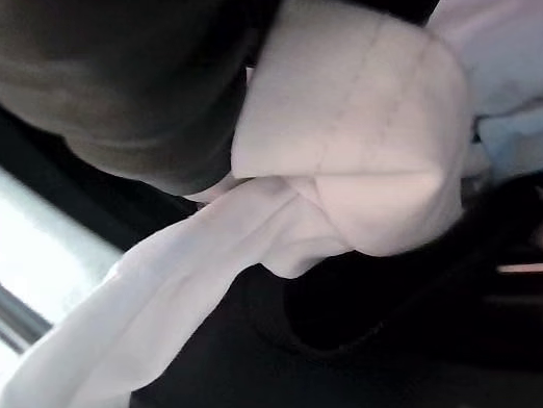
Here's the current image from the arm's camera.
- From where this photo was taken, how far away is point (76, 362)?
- Roughly 92 millimeters from the viewpoint.
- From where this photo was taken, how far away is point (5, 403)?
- Roughly 84 millimeters from the viewpoint.
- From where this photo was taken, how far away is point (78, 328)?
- Roughly 93 millimeters from the viewpoint.
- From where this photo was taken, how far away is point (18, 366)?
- Roughly 90 millimeters from the viewpoint.
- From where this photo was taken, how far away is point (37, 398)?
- Roughly 87 millimeters from the viewpoint.
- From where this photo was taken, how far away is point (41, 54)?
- Roughly 50 millimeters from the viewpoint.
